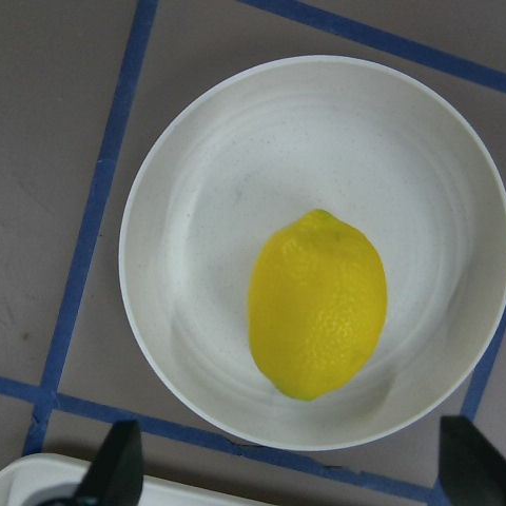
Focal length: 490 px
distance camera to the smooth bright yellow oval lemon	207 mm
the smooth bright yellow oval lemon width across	65 mm
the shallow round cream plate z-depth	253 mm
